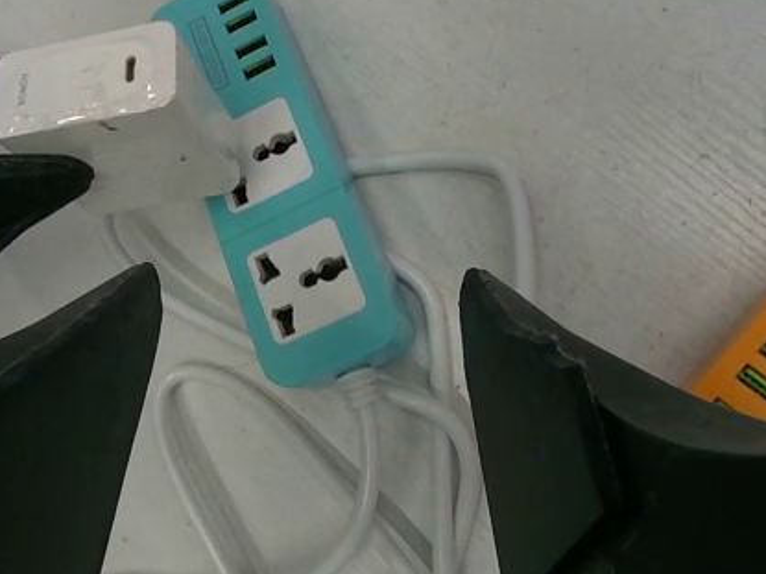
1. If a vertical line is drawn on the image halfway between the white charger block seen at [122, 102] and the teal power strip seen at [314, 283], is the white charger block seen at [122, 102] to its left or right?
left
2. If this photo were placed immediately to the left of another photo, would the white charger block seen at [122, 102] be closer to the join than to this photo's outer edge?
no
